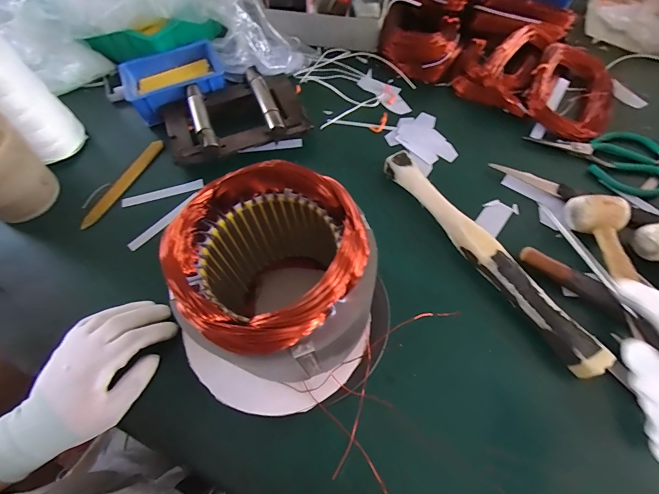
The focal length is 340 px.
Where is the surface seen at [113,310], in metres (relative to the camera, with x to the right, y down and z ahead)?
(-0.234, 0.069, 0.367)

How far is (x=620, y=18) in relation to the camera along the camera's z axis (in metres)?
0.572

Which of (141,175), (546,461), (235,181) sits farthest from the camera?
(141,175)

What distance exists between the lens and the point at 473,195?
456mm

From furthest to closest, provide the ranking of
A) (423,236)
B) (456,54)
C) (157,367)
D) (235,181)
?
(456,54) > (423,236) > (157,367) > (235,181)

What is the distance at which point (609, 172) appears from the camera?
1.543 ft

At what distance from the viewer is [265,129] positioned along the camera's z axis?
48.5cm

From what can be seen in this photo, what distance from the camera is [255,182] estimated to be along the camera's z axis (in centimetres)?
27.0

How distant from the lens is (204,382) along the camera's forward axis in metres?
0.343

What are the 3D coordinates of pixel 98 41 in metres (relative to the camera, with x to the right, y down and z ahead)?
(-0.371, -0.332, 0.544)

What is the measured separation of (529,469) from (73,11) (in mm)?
814

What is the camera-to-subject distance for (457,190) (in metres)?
0.462

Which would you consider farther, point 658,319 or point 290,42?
point 290,42

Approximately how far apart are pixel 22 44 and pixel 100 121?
14.0cm

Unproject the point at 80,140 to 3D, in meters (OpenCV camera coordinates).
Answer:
(-0.394, -0.169, 0.535)

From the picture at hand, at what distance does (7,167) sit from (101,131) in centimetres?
19.8

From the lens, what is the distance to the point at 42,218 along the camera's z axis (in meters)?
0.470

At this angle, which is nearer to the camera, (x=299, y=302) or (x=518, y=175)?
(x=299, y=302)

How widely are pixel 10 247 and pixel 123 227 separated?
0.147m

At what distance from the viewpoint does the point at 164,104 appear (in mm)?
521

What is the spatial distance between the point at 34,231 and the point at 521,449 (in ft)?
2.097

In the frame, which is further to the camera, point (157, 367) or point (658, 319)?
point (157, 367)

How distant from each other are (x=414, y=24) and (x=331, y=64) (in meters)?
0.162
